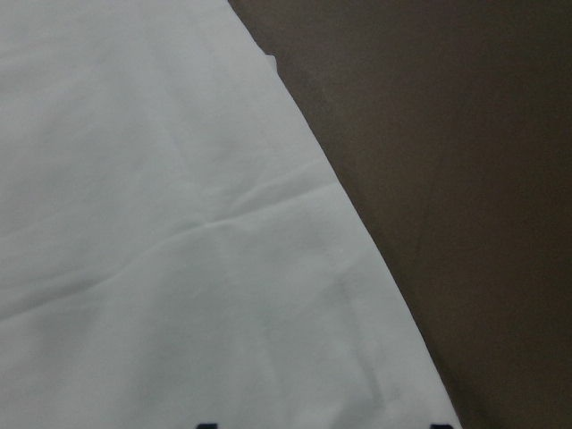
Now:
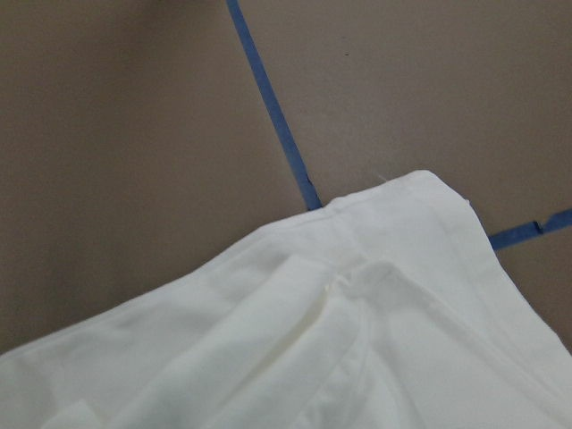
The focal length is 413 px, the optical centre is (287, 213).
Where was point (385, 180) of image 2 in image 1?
out of view
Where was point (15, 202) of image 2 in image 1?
out of view
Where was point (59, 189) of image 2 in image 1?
out of view
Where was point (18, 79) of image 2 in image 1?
out of view
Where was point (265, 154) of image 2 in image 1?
out of view
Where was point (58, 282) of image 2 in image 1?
out of view
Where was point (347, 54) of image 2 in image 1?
out of view
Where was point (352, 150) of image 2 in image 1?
out of view
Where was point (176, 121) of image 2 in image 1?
out of view
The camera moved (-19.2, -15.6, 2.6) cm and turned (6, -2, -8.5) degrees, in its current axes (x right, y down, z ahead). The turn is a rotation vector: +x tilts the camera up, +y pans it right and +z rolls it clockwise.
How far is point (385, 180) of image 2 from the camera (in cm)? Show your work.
Match in image 1: out of view, so can't triangulate
Estimated depth ≈ 28.3 cm
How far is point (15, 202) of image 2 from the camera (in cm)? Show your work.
Match in image 1: out of view, so can't triangulate
Estimated depth ≈ 29.2 cm
